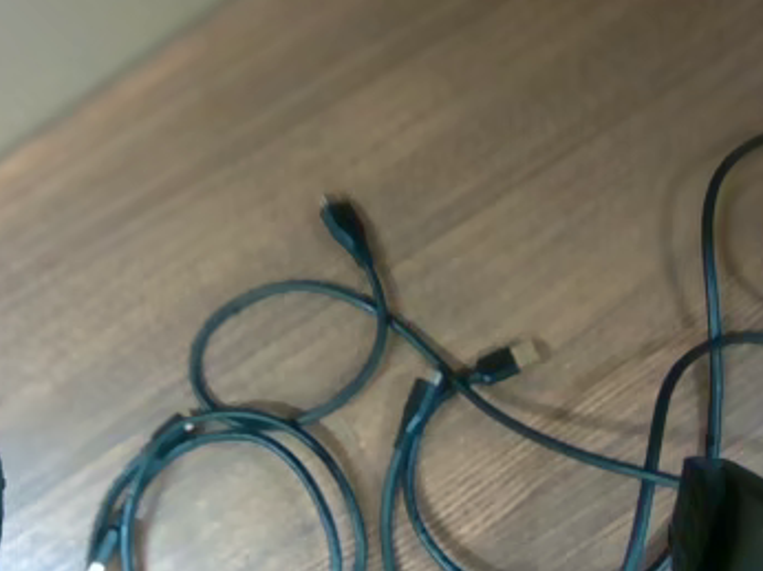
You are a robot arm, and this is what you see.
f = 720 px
Query: how far ahead of the gripper tips is the plug located at (514, 356) along its axis
Result: about 245 millimeters
Query: Is the plug located at (514, 356) on the left or right of the gripper as seen in the photo?
Result: right
Query: In this picture, how far from the camera is the black connector located at (342, 221)?
Result: about 425 millimeters
